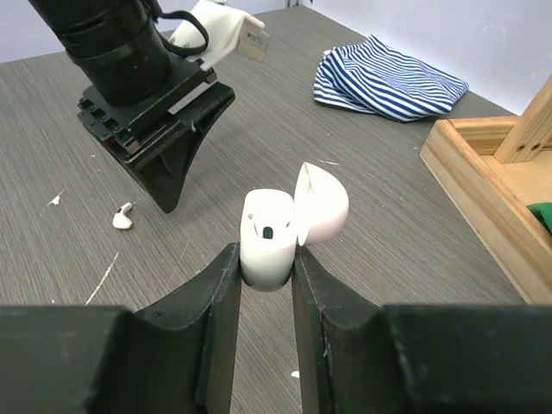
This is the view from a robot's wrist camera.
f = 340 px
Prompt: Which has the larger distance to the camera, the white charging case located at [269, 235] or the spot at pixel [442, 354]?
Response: It's the white charging case located at [269, 235].

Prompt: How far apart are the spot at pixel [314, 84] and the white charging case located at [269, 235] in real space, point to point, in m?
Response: About 0.399 metres.

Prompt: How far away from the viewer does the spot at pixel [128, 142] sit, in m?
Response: It's about 0.224 metres away.

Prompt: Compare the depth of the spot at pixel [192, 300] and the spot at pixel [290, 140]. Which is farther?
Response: It would be the spot at pixel [290, 140].

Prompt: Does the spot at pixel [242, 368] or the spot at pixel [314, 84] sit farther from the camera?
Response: The spot at pixel [314, 84], by depth.

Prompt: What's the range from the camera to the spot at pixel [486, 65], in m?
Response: 0.545 metres, roughly.

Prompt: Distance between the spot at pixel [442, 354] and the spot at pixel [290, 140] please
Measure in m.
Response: Around 0.403 metres.

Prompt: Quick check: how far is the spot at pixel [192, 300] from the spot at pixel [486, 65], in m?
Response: Just about 0.645 metres.

